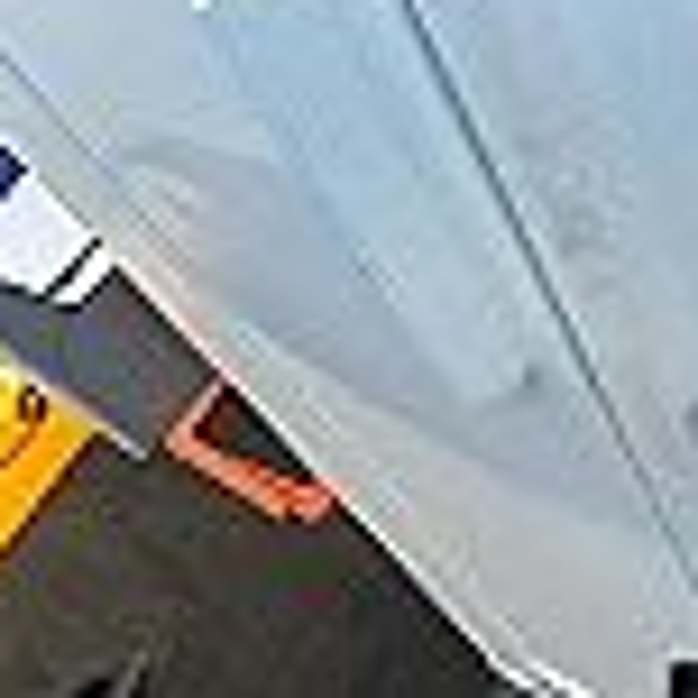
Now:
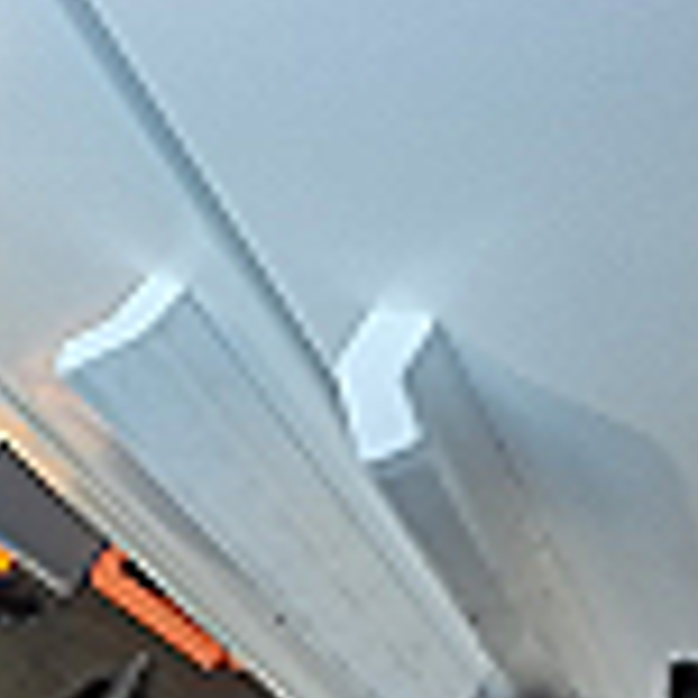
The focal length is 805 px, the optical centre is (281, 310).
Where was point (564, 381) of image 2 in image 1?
out of view
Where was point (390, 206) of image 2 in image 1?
out of view
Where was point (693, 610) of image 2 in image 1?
out of view
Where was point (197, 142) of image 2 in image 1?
out of view
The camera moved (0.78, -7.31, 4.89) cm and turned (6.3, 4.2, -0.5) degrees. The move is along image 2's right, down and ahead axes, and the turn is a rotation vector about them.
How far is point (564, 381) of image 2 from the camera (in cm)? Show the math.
In image 1: out of view, so can't triangulate
Depth by eye ~ 12.8 cm
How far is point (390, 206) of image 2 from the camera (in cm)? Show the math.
In image 1: out of view, so can't triangulate
Depth by eye ~ 12.1 cm
